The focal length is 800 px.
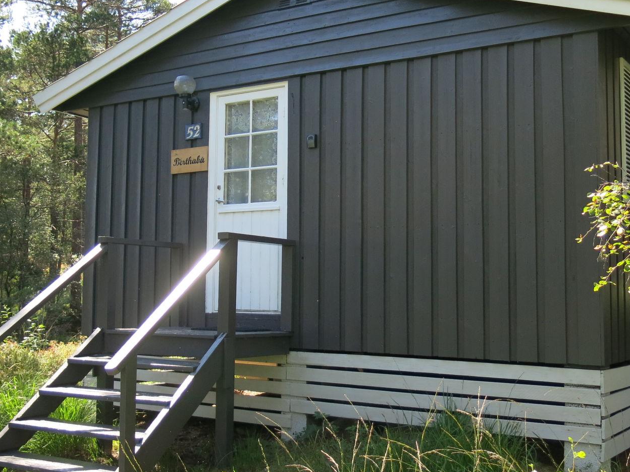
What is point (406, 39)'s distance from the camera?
235 inches

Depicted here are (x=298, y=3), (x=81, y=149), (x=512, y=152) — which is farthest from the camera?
(x=81, y=149)

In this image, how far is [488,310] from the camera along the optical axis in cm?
552

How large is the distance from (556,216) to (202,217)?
297 cm

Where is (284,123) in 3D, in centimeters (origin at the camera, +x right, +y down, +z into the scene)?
(-25, -92, 652)

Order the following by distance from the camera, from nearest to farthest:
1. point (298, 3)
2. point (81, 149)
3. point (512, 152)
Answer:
point (512, 152), point (298, 3), point (81, 149)

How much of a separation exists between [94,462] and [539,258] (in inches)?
127

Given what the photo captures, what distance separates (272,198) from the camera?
261 inches

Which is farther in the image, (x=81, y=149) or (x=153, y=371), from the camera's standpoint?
(x=81, y=149)

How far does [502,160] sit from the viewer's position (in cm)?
555

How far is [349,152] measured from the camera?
20.3 feet

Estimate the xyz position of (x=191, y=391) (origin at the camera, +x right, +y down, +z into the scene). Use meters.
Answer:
(-0.79, 0.99, 5.08)

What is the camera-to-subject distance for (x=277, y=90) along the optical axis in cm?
663

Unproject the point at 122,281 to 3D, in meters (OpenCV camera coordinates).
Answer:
(-1.76, 0.42, 7.26)

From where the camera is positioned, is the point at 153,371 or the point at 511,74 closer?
the point at 511,74

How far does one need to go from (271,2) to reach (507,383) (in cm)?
359

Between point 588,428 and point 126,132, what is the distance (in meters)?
4.70

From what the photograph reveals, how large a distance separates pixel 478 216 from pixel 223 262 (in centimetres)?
180

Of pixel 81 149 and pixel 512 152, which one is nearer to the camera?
pixel 512 152

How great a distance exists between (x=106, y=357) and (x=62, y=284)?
0.63m

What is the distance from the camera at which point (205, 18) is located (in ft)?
22.8

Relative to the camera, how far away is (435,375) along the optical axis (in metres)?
5.70

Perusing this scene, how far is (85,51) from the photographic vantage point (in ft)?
58.7
